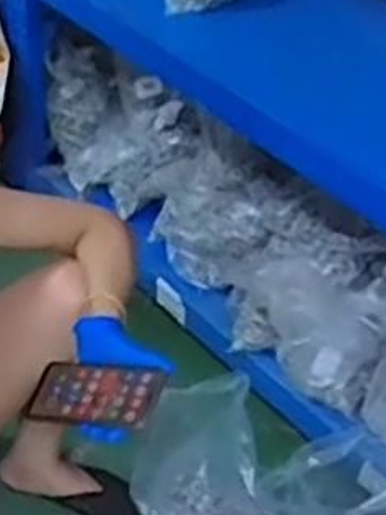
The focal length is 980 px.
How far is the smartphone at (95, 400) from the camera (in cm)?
109.5
